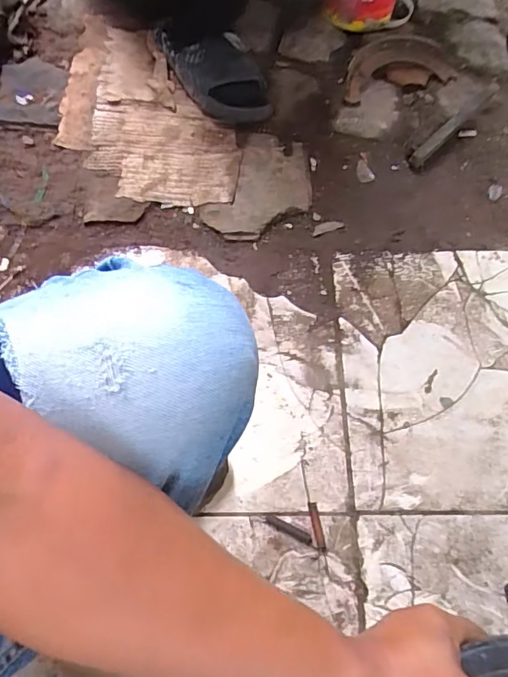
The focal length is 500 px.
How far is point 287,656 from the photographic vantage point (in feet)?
0.807

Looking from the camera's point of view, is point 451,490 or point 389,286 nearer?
point 451,490

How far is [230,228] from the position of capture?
0.787 metres

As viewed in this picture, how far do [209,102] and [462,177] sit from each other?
1.454ft

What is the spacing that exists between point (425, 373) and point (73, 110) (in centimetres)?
71.1

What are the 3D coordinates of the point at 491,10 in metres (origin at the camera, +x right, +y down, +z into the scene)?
(0.507, -0.700, 1.072)

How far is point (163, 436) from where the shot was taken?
9.60 inches

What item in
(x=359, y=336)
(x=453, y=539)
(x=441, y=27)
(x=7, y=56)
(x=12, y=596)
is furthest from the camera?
(x=441, y=27)

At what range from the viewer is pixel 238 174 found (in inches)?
31.84

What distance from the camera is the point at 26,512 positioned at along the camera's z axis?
0.197 m

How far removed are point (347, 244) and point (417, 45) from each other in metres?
0.424

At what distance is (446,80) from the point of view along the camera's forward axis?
0.909m

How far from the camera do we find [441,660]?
0.283m

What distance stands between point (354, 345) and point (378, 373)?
5.2cm

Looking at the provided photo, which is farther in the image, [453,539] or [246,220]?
[246,220]

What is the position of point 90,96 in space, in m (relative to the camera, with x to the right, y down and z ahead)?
(-0.280, -0.414, 0.859)

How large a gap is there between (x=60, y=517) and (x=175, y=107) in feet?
2.640

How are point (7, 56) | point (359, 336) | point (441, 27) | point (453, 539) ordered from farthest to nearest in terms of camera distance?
point (441, 27) → point (7, 56) → point (359, 336) → point (453, 539)

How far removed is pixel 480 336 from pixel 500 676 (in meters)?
0.502

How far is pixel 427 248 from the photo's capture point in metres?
0.794

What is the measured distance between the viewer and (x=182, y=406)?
0.241 m

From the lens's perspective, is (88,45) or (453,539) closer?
(453,539)

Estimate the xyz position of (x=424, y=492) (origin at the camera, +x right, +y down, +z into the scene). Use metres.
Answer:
(0.217, 0.197, 0.642)
